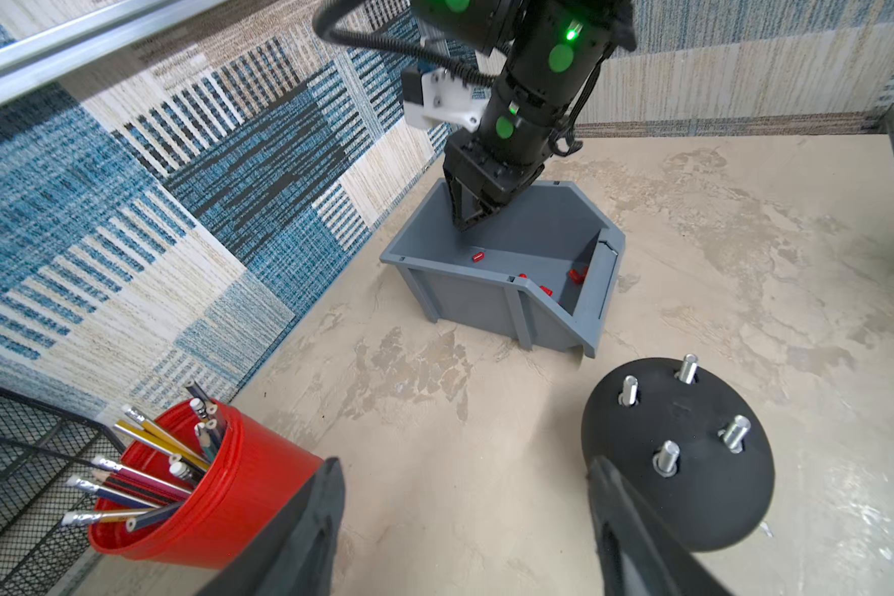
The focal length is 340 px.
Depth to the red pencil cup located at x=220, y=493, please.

24.5 centimetres.

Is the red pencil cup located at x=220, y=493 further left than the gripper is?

Yes.

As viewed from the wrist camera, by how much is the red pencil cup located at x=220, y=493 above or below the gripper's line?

Down 14.9 centimetres.

